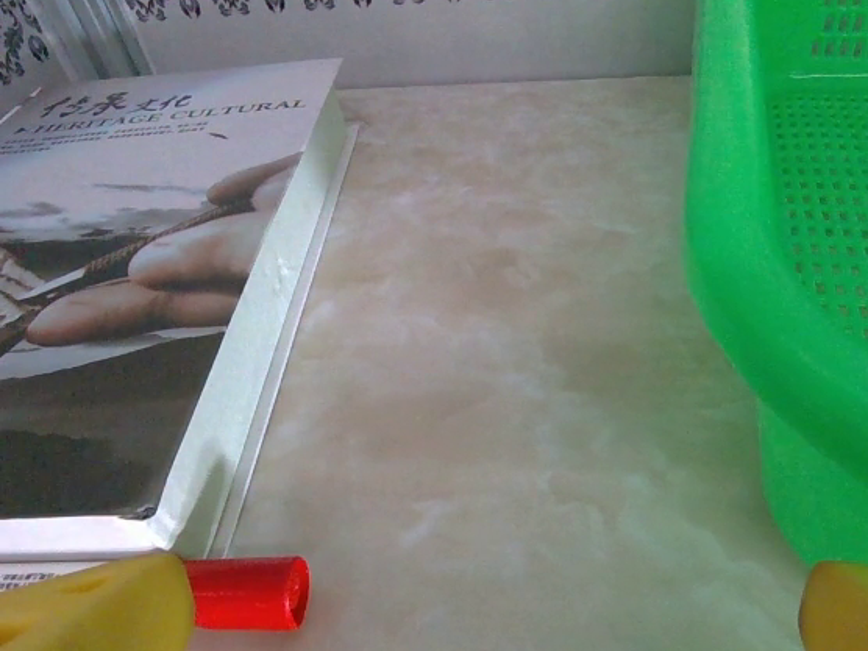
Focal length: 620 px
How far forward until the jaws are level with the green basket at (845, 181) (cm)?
About 21.0 cm.
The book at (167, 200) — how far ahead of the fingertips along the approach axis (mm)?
Roughly 170 mm ahead of the tips.
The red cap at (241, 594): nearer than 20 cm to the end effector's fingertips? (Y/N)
Y.
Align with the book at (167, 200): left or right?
Left.
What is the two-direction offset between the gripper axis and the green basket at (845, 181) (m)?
You'd move 0.156 m right and 0.027 m up.
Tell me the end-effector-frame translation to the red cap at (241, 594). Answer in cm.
Move 6.2 cm left, 4.4 cm down and 4.0 cm forward.
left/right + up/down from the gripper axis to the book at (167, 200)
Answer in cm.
The sideways and vertical offset from the gripper's axis to the book at (167, 200) is 12.7 cm left and 2.6 cm up.
